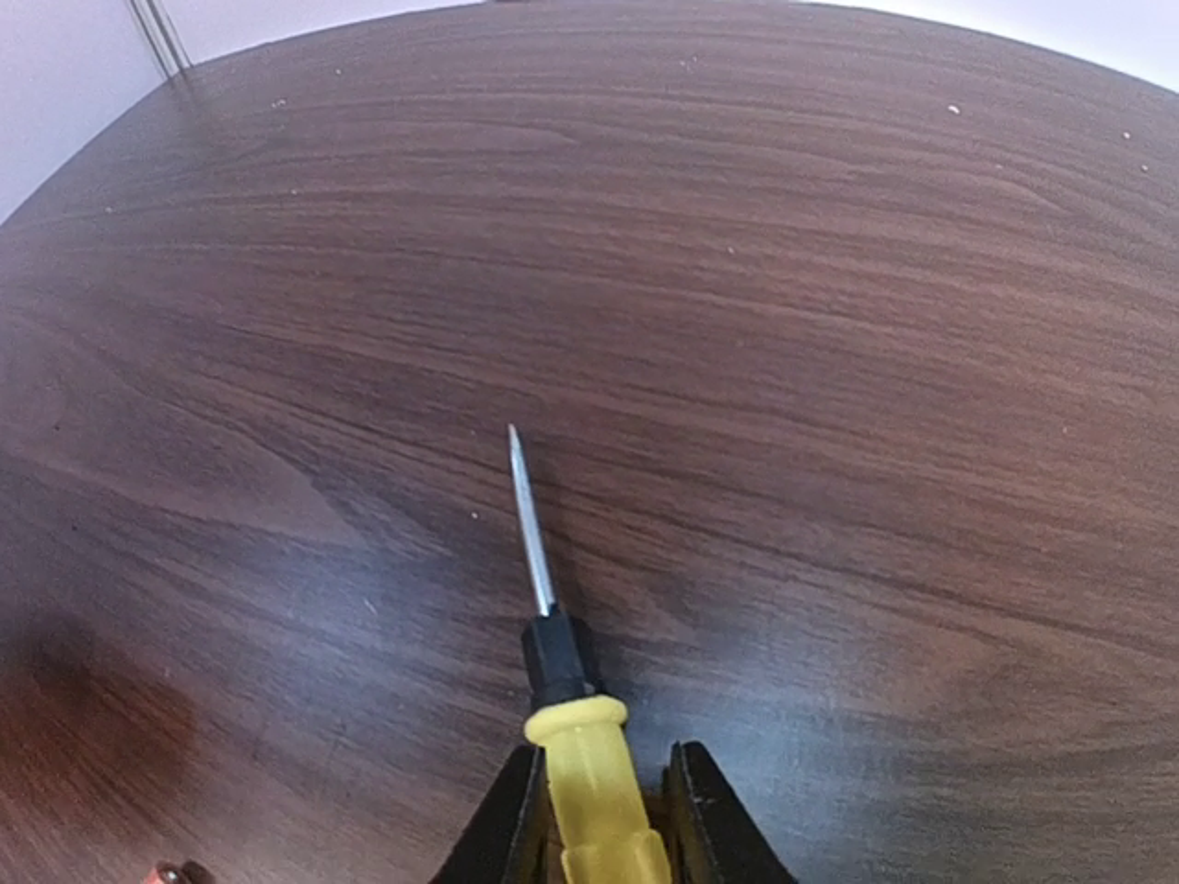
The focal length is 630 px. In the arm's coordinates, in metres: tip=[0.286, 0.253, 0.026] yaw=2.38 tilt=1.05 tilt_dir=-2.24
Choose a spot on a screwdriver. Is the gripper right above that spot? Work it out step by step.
Screwdriver: pixel (586, 756)
Spot straight below the gripper: (608, 772)
Offset right in the picture ≈ -0.003 m
Offset up in the picture ≈ 0.002 m
Picture right, in the arm's axes = (cos(yaw), sin(yaw)) = (cos(2.38), sin(2.38)) = (-0.724, 0.690)
Picture up, in the arm's axes = (-sin(yaw), cos(yaw)) = (-0.690, -0.724)
Move = offset right · picture right + offset up · picture up = -0.003 · (-0.724, 0.690) + 0.002 · (-0.690, -0.724) = (0.001, -0.004) m
Target = tip + move = (0.286, 0.253) + (0.001, -0.004) = (0.287, 0.249) m
Length of the move = √(0.001² + (-0.004)²) = 0.004 m
Lined up (within 0.02 m)? 0.004 < 0.02, so yes
